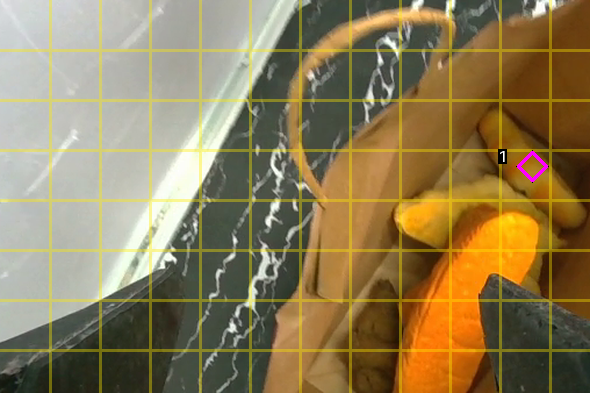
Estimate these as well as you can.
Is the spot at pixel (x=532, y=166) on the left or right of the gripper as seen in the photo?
right

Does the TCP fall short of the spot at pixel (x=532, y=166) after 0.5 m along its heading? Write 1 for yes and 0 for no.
0

